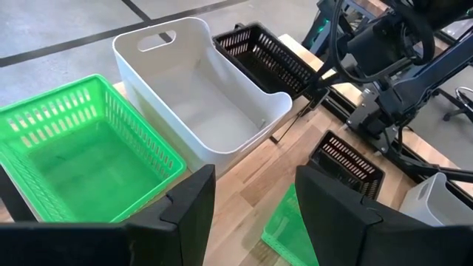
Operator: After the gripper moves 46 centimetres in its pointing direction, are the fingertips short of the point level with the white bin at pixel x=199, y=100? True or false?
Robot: False.
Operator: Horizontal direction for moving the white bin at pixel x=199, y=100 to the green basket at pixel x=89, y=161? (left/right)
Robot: left
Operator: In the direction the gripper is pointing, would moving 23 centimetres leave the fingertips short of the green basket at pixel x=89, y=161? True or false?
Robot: False.
